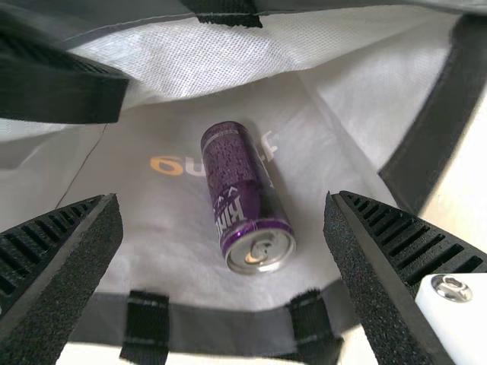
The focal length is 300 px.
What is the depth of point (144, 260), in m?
0.210
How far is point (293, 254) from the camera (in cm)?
22.5
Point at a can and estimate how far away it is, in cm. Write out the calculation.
Location: (242, 190)
Edge pixels: (211, 204), (274, 190)
Size in the image = √((274 − 211)² + (204 − 190)²) = 65 px
True size ≈ 5.2 cm
Depth = focal length × true size / size in the image = 300 × 5.2 / 65 = 24.0 cm
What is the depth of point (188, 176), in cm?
32.0
